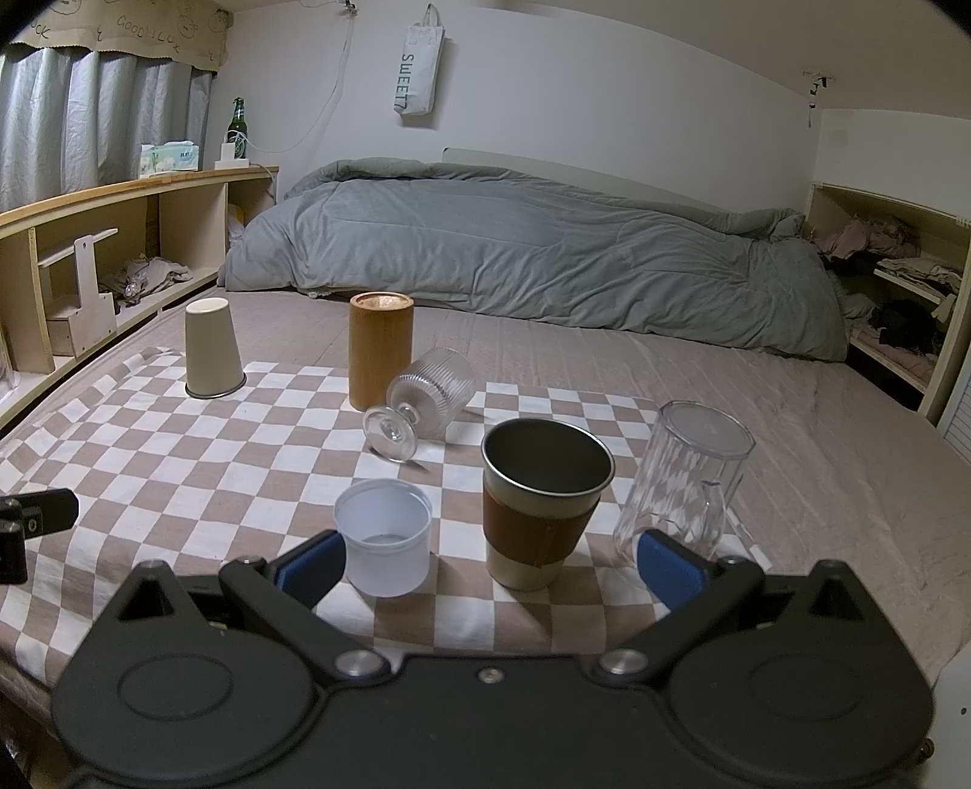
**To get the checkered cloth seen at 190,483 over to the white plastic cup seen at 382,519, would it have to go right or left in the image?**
right

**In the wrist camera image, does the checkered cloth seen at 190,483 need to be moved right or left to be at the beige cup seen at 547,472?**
right

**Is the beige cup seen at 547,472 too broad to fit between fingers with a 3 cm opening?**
yes

